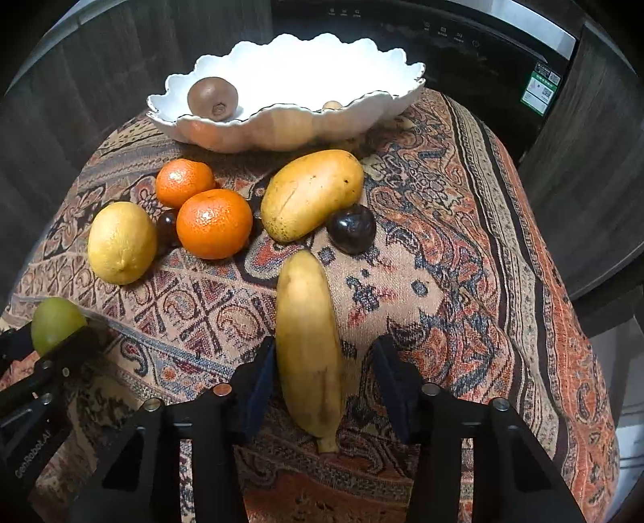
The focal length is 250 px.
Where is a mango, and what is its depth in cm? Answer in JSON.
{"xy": [312, 193], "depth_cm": 13.7}
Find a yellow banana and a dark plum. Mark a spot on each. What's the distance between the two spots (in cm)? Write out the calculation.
Yellow banana: at (307, 345), depth ~ 10.3 cm
Dark plum: at (351, 229), depth ~ 13.7 cm
Offset across the image ~ 6.0 cm
Depth offset = 13.7 - 10.3 = 3.4 cm
Straight-line distance = sqrt(offset across the image**2 + depth offset**2) = sqrt(6.0**2 + 3.4**2) = 6.9 cm
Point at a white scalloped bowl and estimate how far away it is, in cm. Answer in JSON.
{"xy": [362, 108], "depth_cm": 13.2}
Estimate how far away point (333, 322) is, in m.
0.114
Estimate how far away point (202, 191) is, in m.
0.148
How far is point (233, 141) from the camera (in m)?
0.149
